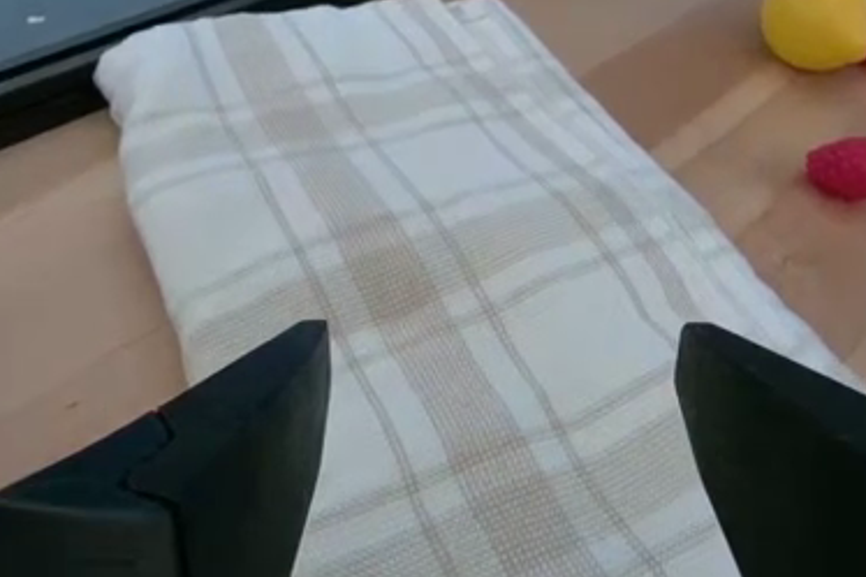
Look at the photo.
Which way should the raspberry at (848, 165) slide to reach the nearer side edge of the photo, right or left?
right
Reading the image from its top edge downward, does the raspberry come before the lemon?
no
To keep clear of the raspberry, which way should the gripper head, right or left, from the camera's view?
left
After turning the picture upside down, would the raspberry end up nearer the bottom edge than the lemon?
no
